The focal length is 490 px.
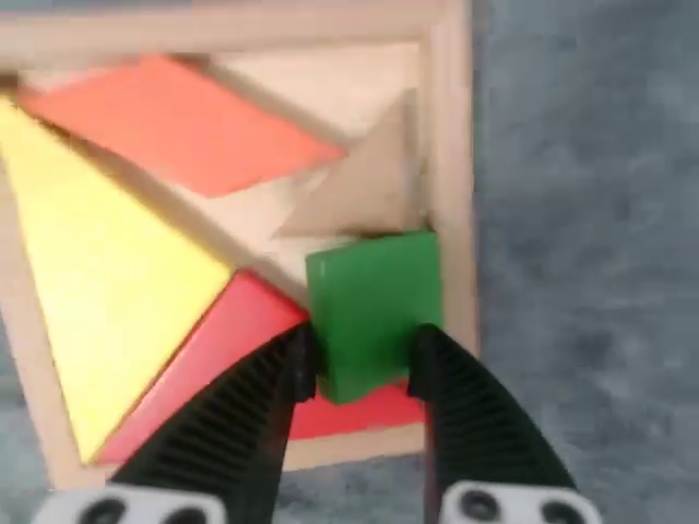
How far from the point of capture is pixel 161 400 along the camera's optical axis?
136 mm

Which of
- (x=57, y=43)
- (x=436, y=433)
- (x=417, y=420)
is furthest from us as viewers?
(x=417, y=420)

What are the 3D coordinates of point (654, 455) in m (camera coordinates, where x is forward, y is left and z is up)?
(0.154, -0.092, -0.060)

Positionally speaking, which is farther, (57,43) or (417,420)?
(417,420)

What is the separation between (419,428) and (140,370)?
0.265ft

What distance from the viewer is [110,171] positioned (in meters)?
0.128

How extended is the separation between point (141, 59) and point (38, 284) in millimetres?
64

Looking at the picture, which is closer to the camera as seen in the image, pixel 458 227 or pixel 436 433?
pixel 436 433

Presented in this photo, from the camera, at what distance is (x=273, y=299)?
0.438ft

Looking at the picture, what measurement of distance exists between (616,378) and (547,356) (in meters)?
0.023

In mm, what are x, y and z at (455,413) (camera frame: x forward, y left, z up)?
(95, -18, -29)

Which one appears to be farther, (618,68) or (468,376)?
(618,68)

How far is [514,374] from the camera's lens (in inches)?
5.73

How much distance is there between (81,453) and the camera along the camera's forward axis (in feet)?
0.448

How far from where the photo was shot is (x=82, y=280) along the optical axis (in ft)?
0.423

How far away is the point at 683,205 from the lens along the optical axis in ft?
0.453

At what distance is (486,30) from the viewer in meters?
0.125

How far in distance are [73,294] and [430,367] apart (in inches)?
3.71

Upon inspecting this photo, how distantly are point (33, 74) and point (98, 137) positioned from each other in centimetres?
2.1

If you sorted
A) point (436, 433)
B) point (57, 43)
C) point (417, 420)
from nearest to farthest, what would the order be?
1. point (436, 433)
2. point (57, 43)
3. point (417, 420)

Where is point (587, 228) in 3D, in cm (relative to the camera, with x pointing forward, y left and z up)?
(13.8, -6.3, 0.9)

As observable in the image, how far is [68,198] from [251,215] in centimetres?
4.5

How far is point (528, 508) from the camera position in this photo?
73 millimetres
